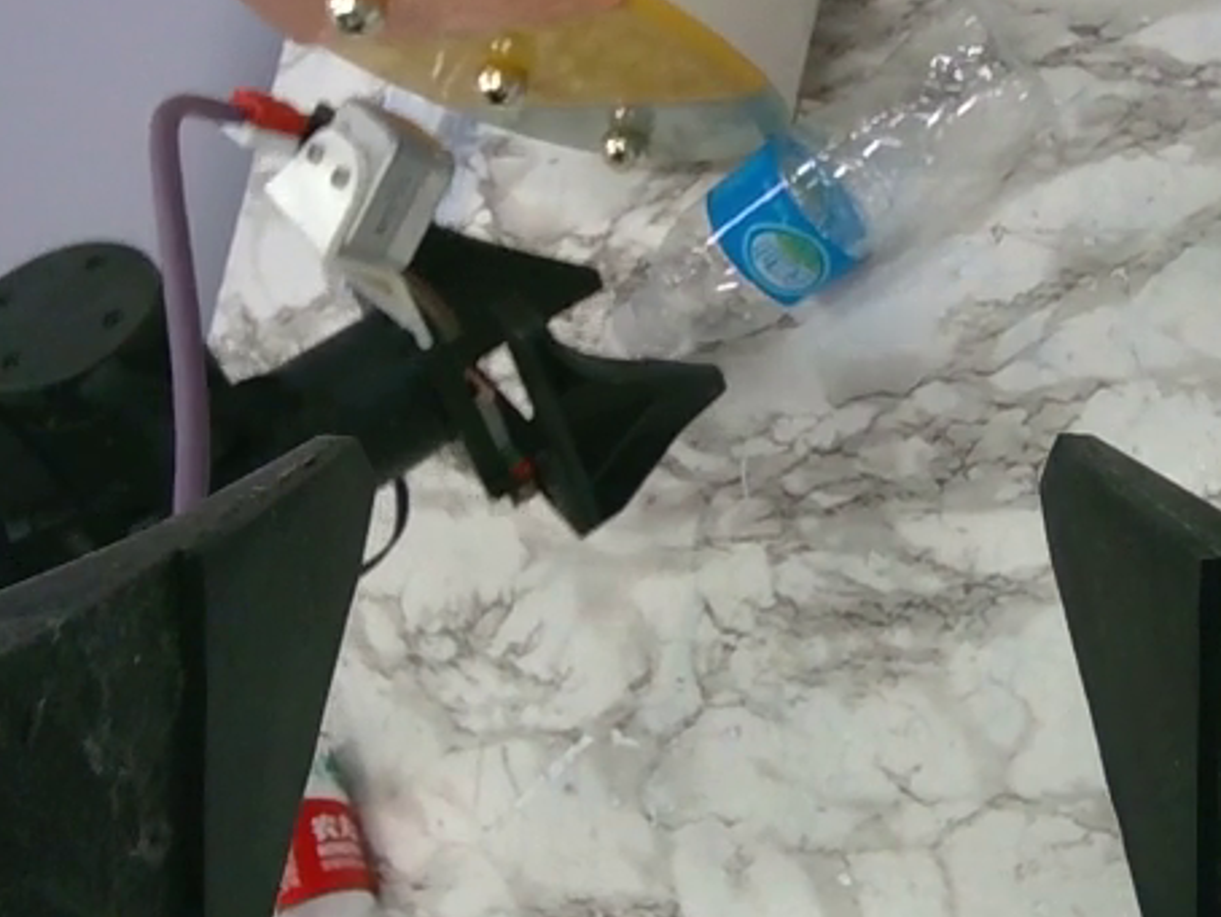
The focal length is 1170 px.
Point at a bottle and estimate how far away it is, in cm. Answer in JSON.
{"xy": [835, 194], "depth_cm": 49.7}
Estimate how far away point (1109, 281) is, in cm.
45.4
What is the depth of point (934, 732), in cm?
45.0
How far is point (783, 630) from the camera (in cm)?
50.3
